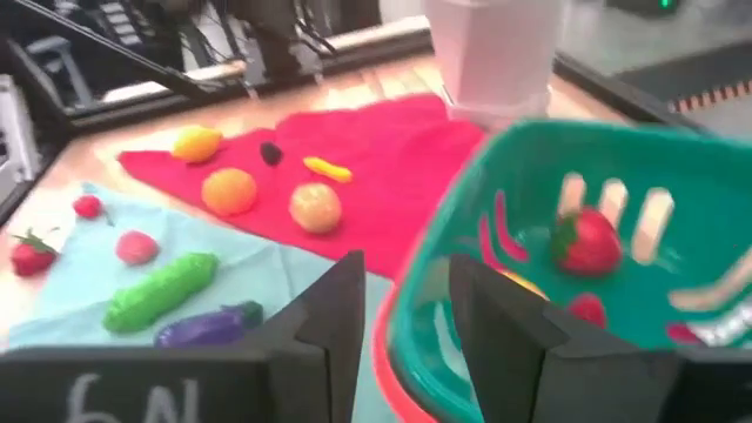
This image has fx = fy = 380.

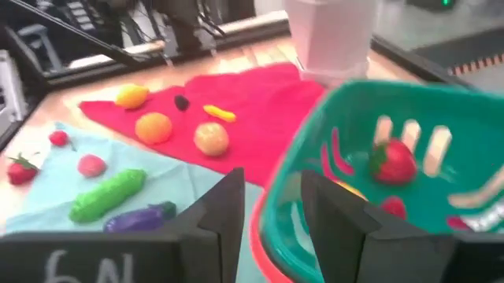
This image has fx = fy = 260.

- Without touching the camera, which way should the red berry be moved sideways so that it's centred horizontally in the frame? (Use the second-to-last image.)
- right
